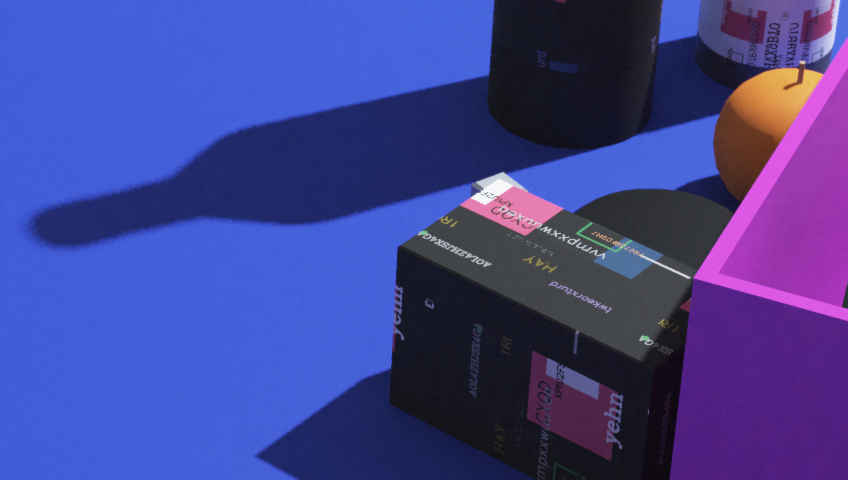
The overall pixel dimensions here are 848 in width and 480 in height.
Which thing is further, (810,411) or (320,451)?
(320,451)

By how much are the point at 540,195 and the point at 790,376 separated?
14.01 inches

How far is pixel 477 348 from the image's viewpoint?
46.23 inches

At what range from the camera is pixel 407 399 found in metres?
1.212

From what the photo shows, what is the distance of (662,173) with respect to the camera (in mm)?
1373

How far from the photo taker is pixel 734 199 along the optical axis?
4.454 feet

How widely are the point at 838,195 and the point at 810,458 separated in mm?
176

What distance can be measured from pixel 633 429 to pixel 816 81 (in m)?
0.248

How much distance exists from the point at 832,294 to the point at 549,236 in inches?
4.67

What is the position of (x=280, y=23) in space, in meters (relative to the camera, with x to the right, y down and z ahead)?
(-0.069, -0.103, 1.466)

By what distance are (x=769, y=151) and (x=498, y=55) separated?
145 mm

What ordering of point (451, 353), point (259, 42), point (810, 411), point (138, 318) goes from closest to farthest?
point (810, 411) → point (451, 353) → point (138, 318) → point (259, 42)

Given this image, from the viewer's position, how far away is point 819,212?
1.145m

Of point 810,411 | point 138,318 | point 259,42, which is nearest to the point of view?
point 810,411

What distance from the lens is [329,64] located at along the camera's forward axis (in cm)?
143.7

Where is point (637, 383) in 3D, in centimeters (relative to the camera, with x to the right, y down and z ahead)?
(7.8, 5.3, 112.8)

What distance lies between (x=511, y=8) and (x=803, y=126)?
0.982ft

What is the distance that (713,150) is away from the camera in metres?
1.339

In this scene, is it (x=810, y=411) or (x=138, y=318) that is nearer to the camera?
(x=810, y=411)

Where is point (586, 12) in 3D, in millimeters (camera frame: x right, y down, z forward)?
(71, -100, 1346)

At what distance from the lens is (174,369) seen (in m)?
1.234

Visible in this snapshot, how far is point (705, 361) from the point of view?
3.348ft
